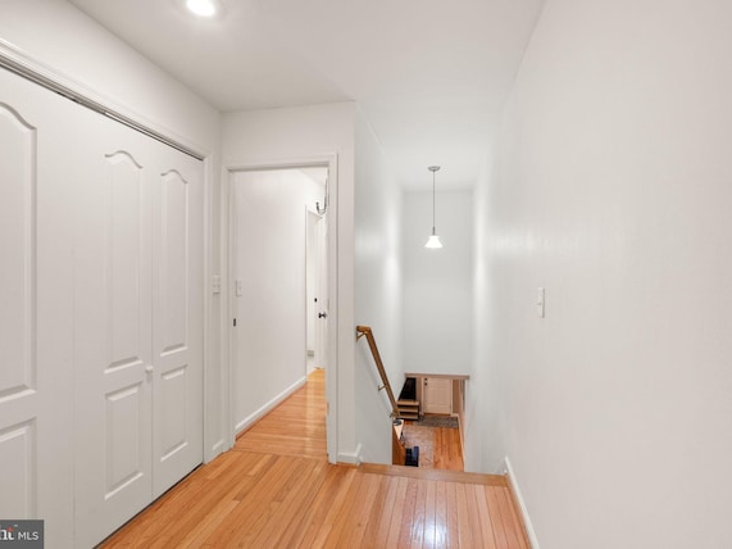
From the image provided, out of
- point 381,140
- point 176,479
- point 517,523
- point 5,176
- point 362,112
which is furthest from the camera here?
point 381,140

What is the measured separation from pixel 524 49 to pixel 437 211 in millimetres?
3975

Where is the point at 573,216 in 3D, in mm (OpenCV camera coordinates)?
(710, -200, 1313)

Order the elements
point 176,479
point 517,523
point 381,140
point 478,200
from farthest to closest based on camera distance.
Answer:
point 478,200
point 381,140
point 176,479
point 517,523

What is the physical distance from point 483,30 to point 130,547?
10.1 ft

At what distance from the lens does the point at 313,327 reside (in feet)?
19.6

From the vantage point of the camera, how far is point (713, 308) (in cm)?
64

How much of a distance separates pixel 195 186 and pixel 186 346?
106 centimetres

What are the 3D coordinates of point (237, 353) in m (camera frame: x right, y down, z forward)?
(-1.01, 0.62, 3.03)

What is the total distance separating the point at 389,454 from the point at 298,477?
1833 millimetres

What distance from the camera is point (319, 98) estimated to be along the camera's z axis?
8.67 feet

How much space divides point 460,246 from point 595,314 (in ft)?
16.2

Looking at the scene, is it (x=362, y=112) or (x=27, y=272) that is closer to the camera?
(x=27, y=272)

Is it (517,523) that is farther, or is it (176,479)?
(176,479)

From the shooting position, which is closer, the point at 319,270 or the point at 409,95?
the point at 409,95

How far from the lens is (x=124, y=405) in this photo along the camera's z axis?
2012mm

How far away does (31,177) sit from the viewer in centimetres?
155

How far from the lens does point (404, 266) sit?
6.06 metres

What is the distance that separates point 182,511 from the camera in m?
2.12

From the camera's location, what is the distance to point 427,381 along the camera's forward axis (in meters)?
8.92

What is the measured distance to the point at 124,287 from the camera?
2.00 meters

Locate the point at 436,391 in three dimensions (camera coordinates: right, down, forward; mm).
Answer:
(1624, 2701, 8839)

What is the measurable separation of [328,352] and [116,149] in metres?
1.72
